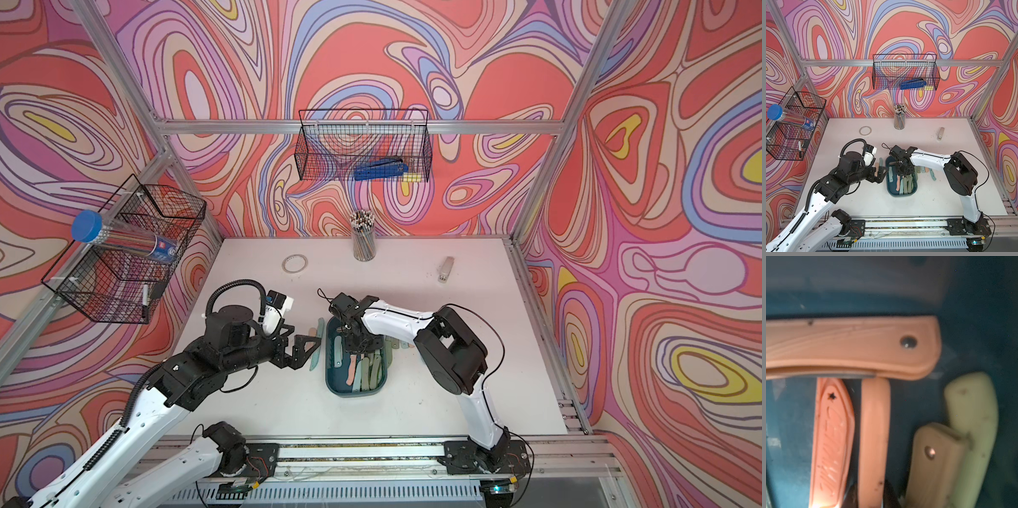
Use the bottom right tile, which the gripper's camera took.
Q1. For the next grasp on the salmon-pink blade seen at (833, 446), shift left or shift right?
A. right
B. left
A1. B

